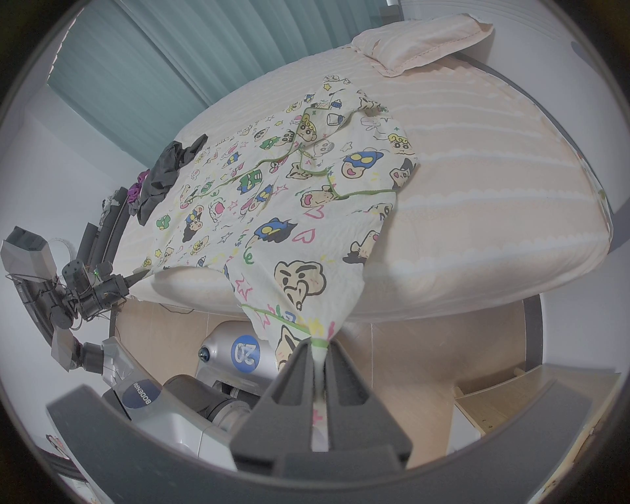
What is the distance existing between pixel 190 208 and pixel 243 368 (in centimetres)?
40.3

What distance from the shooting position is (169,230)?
0.332 meters

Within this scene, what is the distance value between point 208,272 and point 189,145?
2.664 feet

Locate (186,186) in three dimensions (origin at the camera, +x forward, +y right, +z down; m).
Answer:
(0.418, -0.388, -0.199)

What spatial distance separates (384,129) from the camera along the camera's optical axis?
0.230 meters

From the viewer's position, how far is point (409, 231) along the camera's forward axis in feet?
0.586

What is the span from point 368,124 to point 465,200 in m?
0.192

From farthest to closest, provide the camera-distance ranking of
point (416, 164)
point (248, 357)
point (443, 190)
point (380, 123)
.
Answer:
point (248, 357), point (380, 123), point (416, 164), point (443, 190)

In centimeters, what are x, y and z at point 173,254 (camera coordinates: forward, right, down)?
(28.8, -29.1, 0.4)

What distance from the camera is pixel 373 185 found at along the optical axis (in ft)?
0.592

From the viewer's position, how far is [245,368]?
0.350m

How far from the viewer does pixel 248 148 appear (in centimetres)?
35.7

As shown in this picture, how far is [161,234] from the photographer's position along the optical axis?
34.1 centimetres

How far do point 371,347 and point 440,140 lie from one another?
56.9cm

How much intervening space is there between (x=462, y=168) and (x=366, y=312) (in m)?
0.244

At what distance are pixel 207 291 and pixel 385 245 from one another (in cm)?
29.5

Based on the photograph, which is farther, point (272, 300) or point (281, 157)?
point (281, 157)

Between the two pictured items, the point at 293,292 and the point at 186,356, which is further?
the point at 186,356

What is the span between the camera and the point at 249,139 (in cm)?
37.4

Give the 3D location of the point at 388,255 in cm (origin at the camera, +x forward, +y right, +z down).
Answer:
(17.9, 8.2, 0.3)

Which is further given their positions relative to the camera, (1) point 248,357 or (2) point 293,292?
(1) point 248,357

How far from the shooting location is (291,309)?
105 mm

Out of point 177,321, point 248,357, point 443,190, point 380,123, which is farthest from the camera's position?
point 177,321
